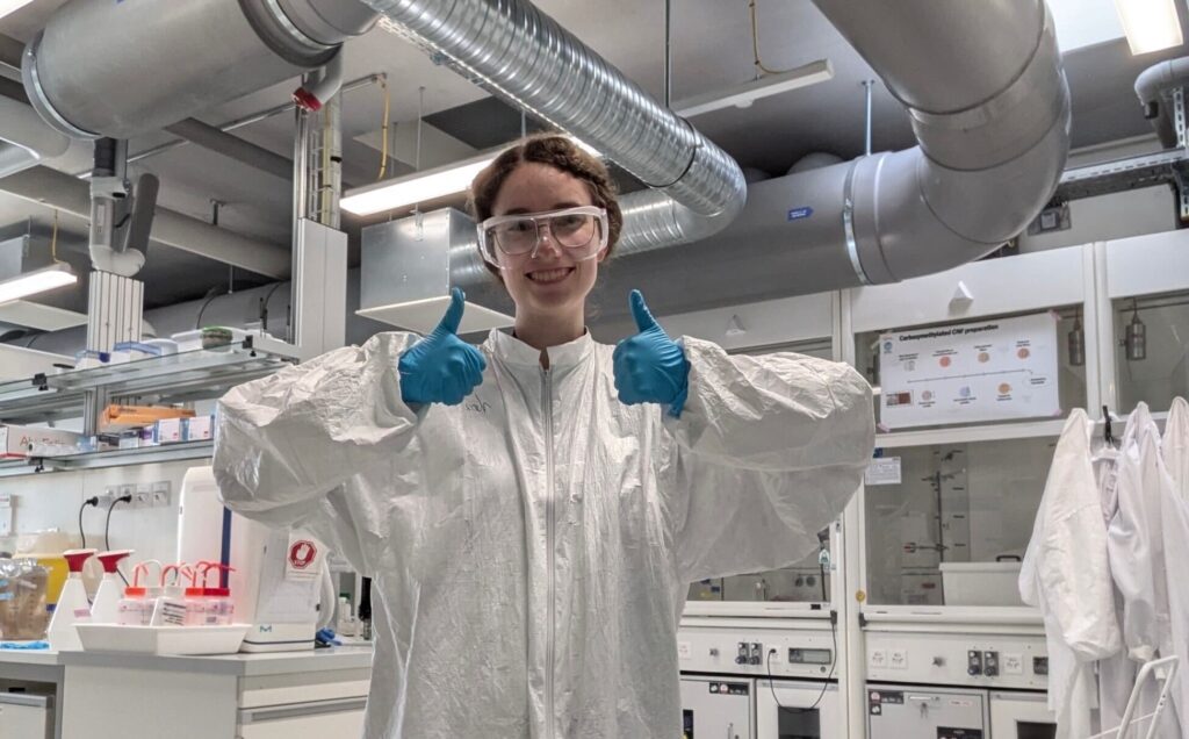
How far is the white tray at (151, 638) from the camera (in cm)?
237.7
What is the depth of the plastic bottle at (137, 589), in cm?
247.5
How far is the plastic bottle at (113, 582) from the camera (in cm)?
265.0
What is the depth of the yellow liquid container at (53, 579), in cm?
340.4
